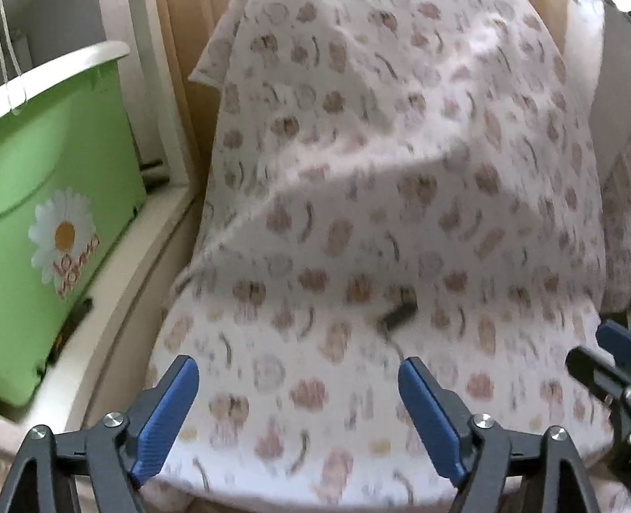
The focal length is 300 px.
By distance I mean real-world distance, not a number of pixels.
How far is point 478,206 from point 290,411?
25.7 cm

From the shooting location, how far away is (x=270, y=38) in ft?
1.008

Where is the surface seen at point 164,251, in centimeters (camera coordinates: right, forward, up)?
(-22.5, 40.1, 1.0)

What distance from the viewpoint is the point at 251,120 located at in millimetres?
374

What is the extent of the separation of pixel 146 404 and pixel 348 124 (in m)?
0.329

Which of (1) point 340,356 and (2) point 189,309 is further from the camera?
(2) point 189,309

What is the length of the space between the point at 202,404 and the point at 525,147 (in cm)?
42.2

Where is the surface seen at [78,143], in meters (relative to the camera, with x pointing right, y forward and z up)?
(-0.270, 0.242, 0.140)

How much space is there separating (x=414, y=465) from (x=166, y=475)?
0.698 ft

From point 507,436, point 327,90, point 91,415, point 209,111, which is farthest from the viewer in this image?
point 209,111

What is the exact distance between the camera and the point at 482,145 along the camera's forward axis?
0.235 meters

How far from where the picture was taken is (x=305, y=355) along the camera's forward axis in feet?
0.885

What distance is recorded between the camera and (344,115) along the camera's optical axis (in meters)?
0.319

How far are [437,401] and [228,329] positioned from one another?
0.251 metres

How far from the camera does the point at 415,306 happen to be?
0.303m

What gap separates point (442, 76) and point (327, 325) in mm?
312

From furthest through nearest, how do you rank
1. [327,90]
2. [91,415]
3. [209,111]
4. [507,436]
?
[209,111] → [327,90] → [91,415] → [507,436]

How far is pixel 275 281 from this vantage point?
32.5cm

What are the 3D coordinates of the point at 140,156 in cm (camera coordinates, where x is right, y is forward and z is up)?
(-31.1, 44.4, 18.9)

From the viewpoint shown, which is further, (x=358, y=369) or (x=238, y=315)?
(x=238, y=315)

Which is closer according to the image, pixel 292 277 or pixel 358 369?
pixel 358 369

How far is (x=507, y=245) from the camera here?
28.0 centimetres

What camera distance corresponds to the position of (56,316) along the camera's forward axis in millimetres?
236
